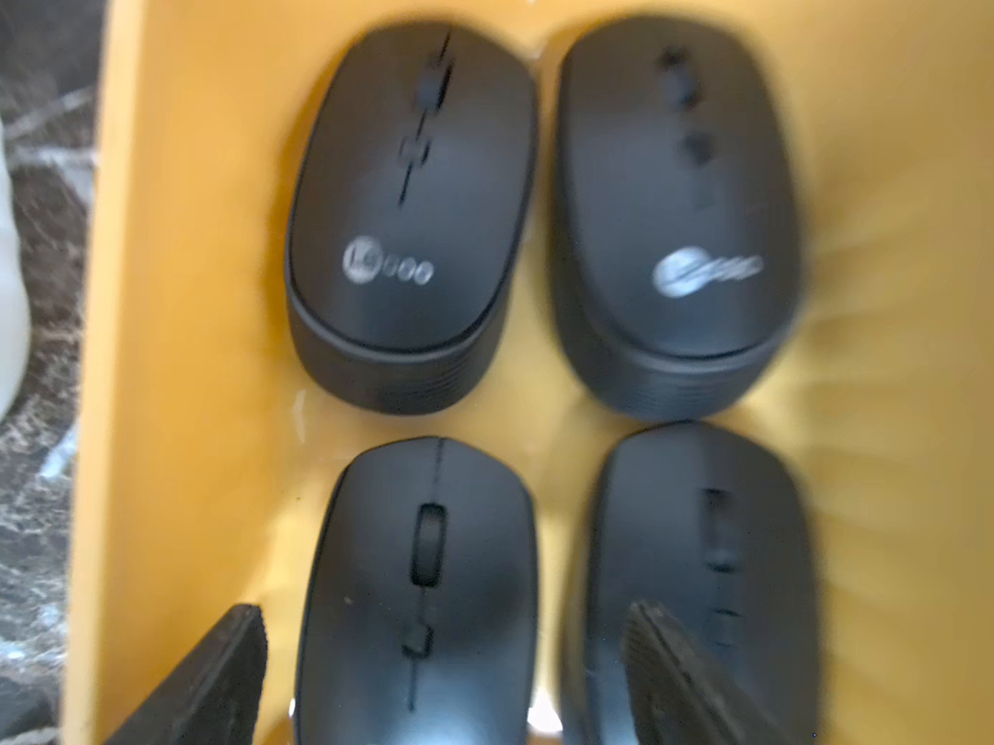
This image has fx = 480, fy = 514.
Input: From the jaws, how far left or right is the matte black oval wireless mouse at <674, 231>?
(A) 2.1 in to the right
(B) 2.1 in to the left
Output: A
Input: Give the end-effector-frame move to the yellow plastic storage bin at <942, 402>, all three parts.
(A) 3.8 in to the left, 1.5 in up, 0.7 in forward
(B) 3.8 in to the left, 1.5 in down, 0.7 in forward
(C) 3.8 in to the right, 1.5 in up, 0.7 in forward
(D) 3.8 in to the right, 1.5 in down, 0.7 in forward
Output: C
Input: If the gripper moves 3 in in the direction it points, is it still short of the matte black oval wireless mouse at <674, 231>, or not?
(A) No
(B) Yes
Output: A
